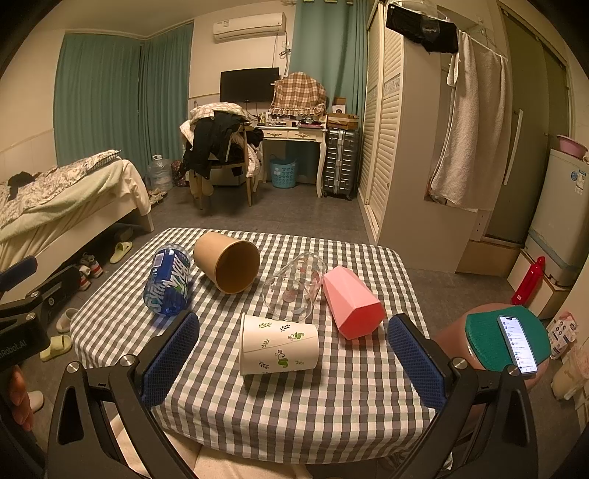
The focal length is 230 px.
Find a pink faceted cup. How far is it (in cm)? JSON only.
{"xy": [351, 304], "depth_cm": 26.1}
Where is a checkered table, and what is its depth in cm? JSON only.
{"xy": [331, 405], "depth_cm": 20.1}
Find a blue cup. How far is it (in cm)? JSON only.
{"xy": [167, 282], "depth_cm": 27.2}
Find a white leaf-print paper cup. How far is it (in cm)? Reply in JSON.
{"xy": [278, 344], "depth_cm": 21.1}
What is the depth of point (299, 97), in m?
2.089
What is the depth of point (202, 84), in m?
2.252
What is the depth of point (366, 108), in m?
2.016
